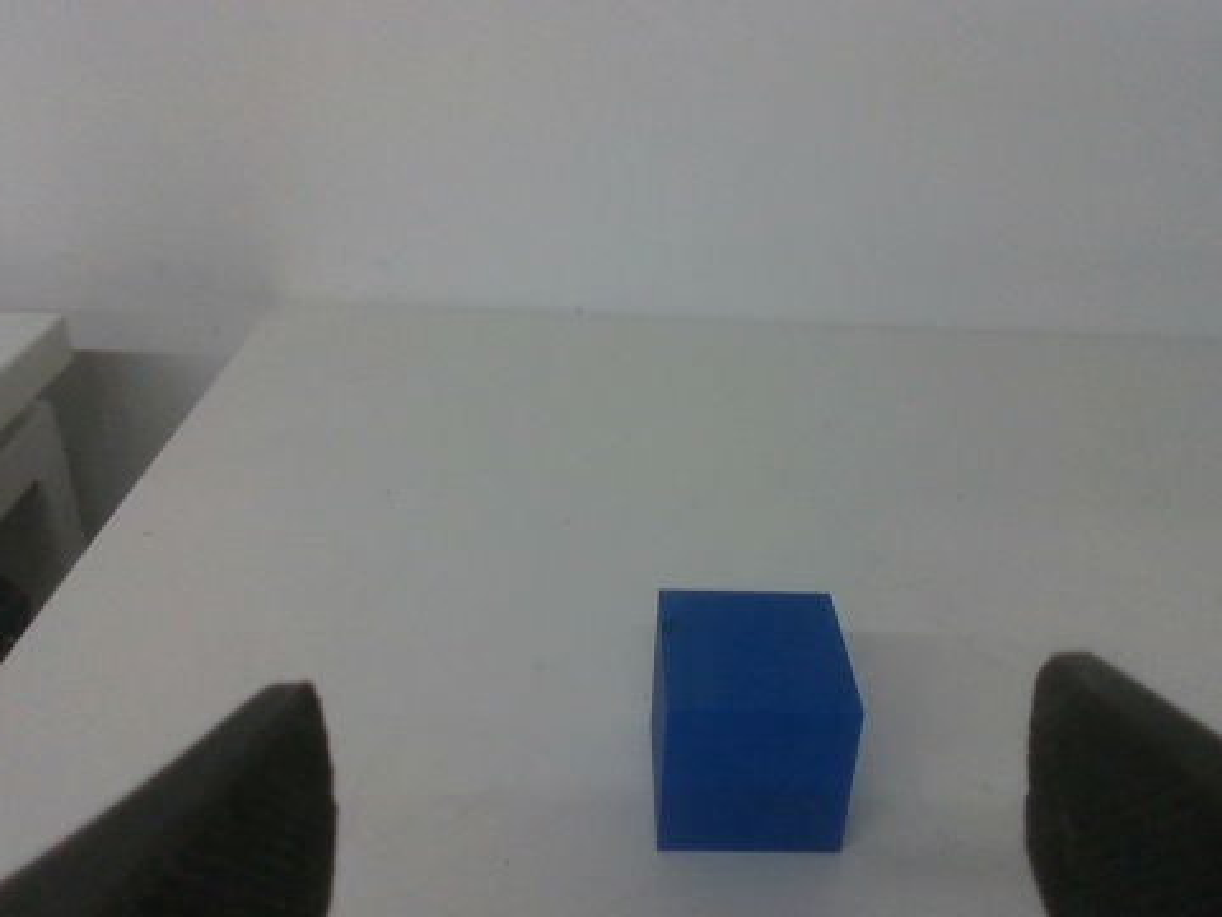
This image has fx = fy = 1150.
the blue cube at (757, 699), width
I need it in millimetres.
53
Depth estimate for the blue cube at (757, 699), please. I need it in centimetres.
28.9
